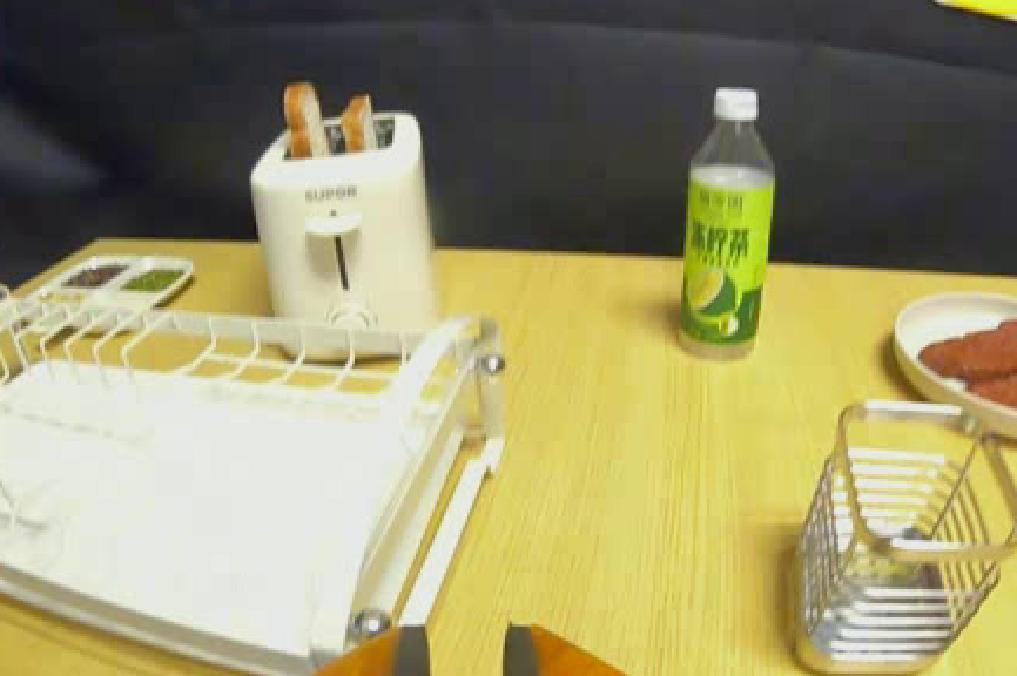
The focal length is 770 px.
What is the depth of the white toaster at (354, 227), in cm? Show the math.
Actual size ≈ 11.8 cm
Edge pixels: (259, 239), (429, 219)
Apparent size = √((429 − 259)² + (239 − 219)²) = 171 px
Depth = focal length × actual size ÷ apparent size = 770 × 11.8 ÷ 171 = 53.1 cm
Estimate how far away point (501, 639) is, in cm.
31.5
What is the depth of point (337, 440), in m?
0.455
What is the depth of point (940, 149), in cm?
71.4
